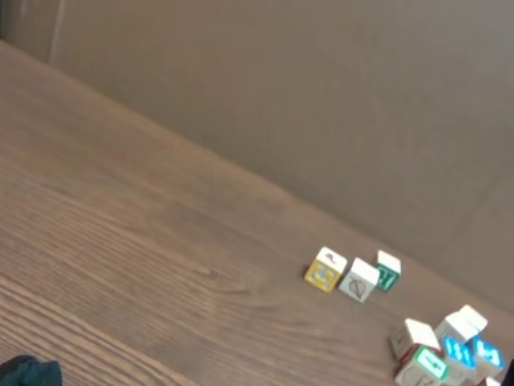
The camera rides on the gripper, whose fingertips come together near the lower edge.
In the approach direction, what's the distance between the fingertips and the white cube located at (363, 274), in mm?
324 mm.
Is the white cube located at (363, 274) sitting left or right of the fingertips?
Right.
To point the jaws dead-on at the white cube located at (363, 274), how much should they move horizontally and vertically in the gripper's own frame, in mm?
105 mm right, 178 mm down.
